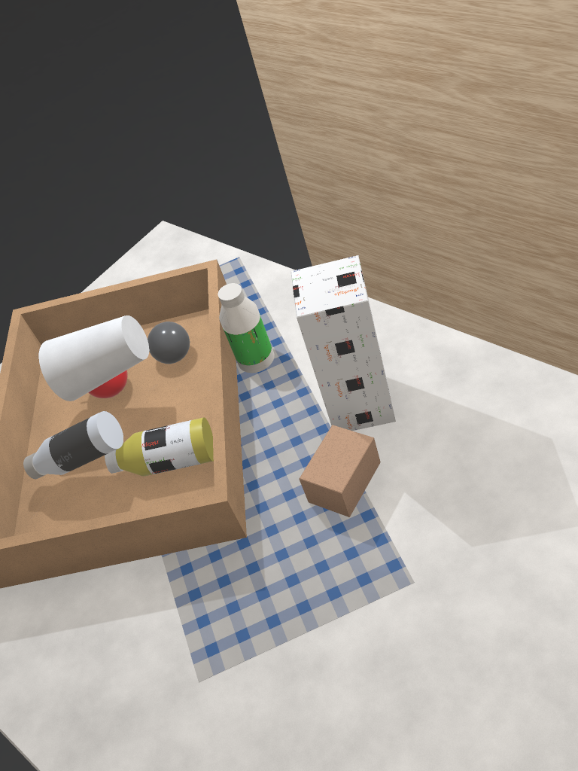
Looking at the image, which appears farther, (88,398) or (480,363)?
(88,398)

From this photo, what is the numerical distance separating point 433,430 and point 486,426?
6.0 cm

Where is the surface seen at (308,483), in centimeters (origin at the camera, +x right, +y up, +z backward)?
(2.2, -10.6, -90.1)

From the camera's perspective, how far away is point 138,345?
1.009 meters

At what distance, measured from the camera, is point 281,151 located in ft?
5.047

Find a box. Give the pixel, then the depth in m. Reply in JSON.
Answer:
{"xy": [340, 470], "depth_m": 0.898}

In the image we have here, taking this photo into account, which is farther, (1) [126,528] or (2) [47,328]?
(2) [47,328]

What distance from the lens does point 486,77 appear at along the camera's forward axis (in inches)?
44.42

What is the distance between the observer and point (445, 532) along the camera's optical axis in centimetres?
87.5

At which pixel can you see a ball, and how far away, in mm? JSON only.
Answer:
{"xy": [168, 342], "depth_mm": 1095}

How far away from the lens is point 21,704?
0.862 m

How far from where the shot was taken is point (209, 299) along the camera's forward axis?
1093 millimetres

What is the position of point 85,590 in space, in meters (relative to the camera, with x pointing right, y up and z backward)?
(-0.228, -0.229, -0.934)

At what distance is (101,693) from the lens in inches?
33.44

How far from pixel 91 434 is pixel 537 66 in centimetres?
72.2

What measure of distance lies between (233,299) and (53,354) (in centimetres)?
22.7

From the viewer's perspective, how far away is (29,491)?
3.433 ft

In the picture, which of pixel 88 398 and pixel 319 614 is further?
pixel 88 398

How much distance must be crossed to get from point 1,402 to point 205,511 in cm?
34.3
